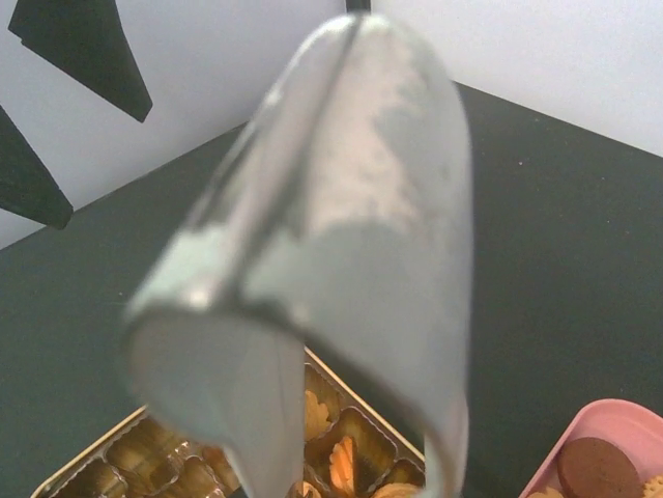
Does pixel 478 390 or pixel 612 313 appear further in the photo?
pixel 612 313

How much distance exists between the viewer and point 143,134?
615 millimetres

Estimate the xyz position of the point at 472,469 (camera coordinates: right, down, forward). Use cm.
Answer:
(9.2, 14.3, 28.6)

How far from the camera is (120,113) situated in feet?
1.91

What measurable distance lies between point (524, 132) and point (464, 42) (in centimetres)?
18.0

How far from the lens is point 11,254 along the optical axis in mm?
491

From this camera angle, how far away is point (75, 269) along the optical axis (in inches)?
18.24

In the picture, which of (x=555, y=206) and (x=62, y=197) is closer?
(x=62, y=197)

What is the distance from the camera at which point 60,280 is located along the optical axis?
45.5cm

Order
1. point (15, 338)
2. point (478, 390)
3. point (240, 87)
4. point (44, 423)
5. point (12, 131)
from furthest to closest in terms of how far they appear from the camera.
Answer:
1. point (240, 87)
2. point (15, 338)
3. point (44, 423)
4. point (478, 390)
5. point (12, 131)

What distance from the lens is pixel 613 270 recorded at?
380 mm

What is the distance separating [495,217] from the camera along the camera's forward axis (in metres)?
0.44

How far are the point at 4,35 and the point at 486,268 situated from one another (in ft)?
1.75

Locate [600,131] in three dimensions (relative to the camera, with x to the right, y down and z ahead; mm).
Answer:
(334, -146, 542)

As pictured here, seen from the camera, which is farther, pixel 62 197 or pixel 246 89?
pixel 246 89

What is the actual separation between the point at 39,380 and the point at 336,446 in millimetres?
265

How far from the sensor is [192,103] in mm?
636

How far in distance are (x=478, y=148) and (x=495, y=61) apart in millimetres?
165

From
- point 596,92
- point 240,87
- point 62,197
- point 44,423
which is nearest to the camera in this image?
point 62,197

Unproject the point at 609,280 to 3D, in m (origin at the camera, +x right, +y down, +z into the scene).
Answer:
(0.239, 0.027, 0.374)

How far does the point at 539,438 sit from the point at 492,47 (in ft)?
1.65

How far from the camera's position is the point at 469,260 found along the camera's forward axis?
393 millimetres

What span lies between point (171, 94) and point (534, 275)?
509 millimetres
